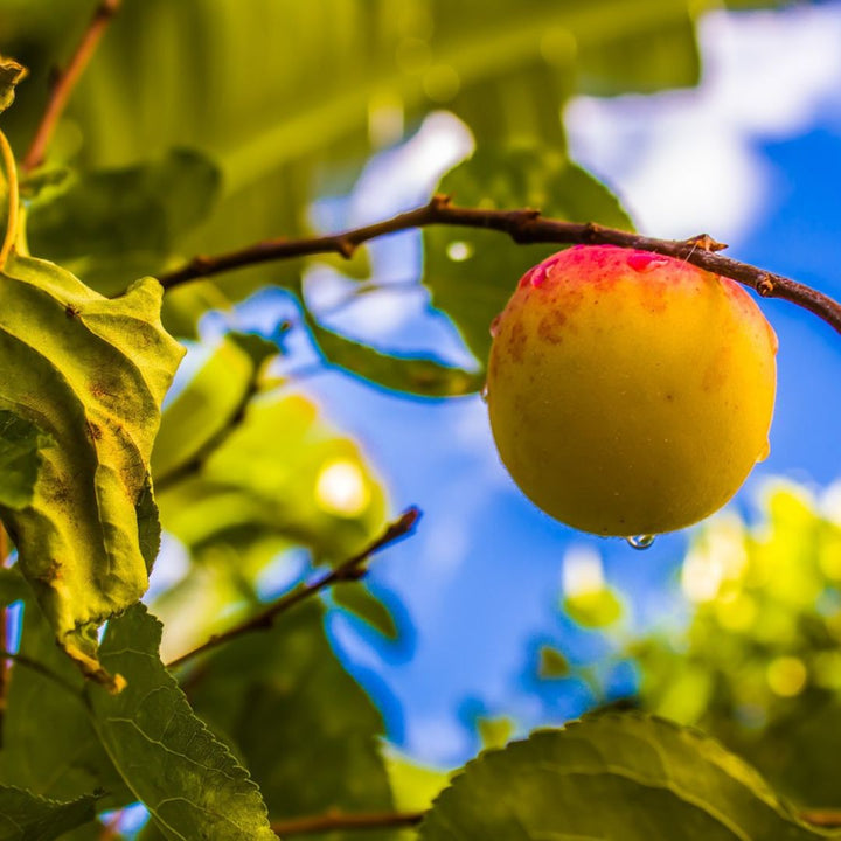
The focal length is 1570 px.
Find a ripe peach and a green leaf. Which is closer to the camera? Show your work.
Ripe peach: at (630, 390), depth ≈ 27.1 cm
Green leaf: at (296, 718), depth ≈ 39.6 cm
Depths: 27.1 < 39.6
Closer to the camera: ripe peach
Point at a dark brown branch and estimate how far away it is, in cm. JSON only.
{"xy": [312, 588], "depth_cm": 30.7}
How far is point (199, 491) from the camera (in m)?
0.522
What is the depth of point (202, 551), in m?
0.489
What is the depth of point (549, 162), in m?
0.356
